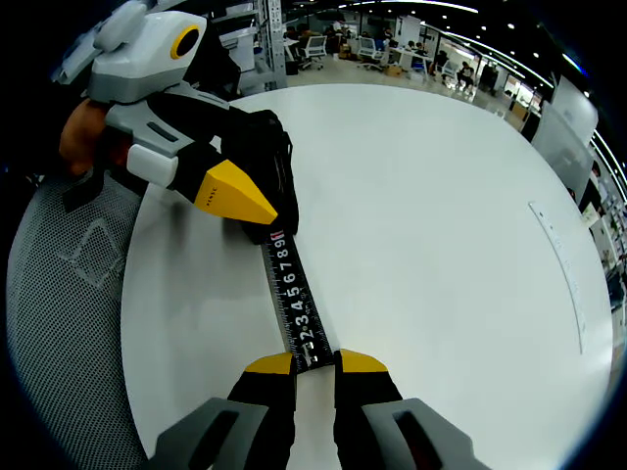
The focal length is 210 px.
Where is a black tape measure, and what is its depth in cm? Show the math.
Location: (297, 312)
Endpoints: (275, 307), (311, 295)
Size in pixels = sqrt((311 - 275)**2 + (307 - 295)**2) = 38 px
Actual size ~ 2.3 cm
Depth = focal length * actual size / size in pixels = 210 * 2.3 / 38 = 12.7 cm
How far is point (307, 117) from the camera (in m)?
0.28
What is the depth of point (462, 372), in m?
0.11
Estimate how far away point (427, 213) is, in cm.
18.4
